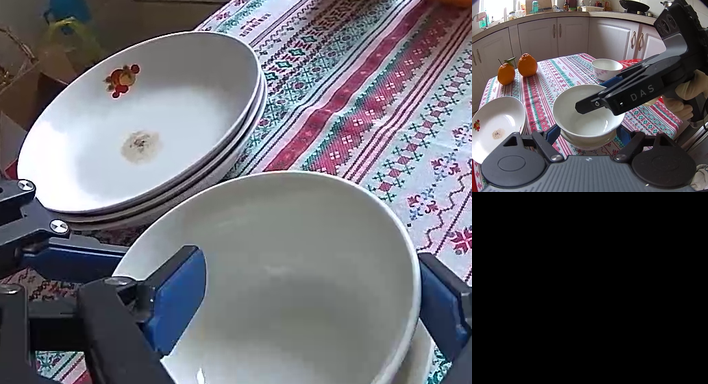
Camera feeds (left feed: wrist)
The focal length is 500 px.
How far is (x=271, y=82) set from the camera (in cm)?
38.9

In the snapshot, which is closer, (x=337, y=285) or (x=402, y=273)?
(x=402, y=273)

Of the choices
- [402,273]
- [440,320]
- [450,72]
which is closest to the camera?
[440,320]

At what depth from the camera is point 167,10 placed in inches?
69.68

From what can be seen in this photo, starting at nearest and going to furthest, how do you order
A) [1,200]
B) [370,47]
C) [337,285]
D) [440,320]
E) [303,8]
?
[440,320], [337,285], [1,200], [370,47], [303,8]

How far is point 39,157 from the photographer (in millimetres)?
357

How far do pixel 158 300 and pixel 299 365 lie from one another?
0.223ft

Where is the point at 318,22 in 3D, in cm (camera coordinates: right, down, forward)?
(7.0, -14.8, 42.7)

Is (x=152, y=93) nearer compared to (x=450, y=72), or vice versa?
(x=450, y=72)

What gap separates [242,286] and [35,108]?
1.105m

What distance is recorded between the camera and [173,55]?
0.398 meters

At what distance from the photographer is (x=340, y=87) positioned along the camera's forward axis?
0.355 meters

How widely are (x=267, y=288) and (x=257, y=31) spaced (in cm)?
32.6

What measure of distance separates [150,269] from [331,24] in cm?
31.5

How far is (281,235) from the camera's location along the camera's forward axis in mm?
180

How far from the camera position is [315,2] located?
0.457m

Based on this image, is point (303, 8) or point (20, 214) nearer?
point (20, 214)

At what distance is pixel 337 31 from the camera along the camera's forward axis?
0.407 metres

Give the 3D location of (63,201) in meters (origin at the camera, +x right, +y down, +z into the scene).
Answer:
(-0.120, 0.008, 0.342)

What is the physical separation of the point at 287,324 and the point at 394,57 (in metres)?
0.257

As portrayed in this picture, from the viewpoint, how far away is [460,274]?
0.232 metres

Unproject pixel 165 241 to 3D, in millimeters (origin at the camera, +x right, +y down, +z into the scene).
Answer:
(-26, 18, 182)

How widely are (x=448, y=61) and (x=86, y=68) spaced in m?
1.204
